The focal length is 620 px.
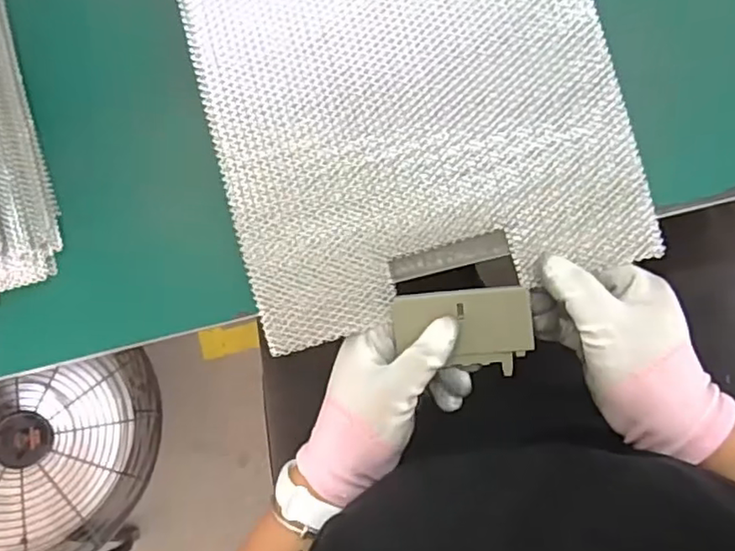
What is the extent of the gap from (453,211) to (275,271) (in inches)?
4.63

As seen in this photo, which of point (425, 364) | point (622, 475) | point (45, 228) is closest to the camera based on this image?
point (622, 475)

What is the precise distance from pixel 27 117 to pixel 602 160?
383 mm

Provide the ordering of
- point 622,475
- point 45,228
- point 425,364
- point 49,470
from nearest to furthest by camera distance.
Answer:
point 622,475, point 425,364, point 45,228, point 49,470

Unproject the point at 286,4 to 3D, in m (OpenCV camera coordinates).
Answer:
(-0.053, -0.175, 0.399)

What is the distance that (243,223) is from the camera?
0.383 meters

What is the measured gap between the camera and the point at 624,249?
0.380m

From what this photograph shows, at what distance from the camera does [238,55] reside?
39.2cm

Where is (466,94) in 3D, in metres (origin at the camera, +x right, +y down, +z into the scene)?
(0.062, -0.114, 0.390)

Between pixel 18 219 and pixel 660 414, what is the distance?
16.07 inches

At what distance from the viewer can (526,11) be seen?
1.267ft

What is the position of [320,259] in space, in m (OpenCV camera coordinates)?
(-0.030, -0.010, 0.392)

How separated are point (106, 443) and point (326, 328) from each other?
74.2 centimetres

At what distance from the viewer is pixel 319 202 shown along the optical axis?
39.1 centimetres

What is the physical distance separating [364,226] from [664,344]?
0.191 m

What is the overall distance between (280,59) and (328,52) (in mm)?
30

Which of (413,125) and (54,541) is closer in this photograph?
(413,125)

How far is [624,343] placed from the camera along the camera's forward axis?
0.349m

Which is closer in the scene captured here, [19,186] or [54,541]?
[19,186]

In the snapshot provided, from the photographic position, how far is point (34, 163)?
42.2 centimetres

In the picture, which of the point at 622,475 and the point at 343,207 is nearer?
the point at 622,475

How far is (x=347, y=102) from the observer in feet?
1.292

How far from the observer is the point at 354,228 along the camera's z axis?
39.3 centimetres
